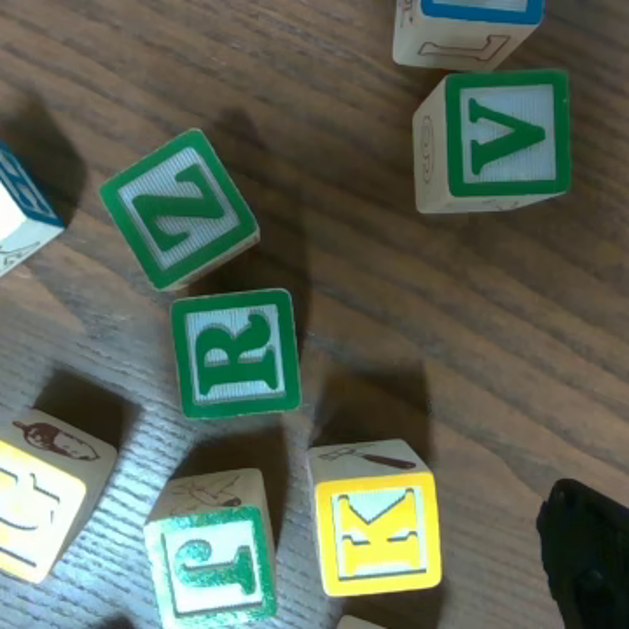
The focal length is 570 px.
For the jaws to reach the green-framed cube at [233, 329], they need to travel 1 centimetre to the left, 1 centimetre up and 5 centimetres forward.
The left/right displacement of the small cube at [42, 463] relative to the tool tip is 5 centimetres to the left.
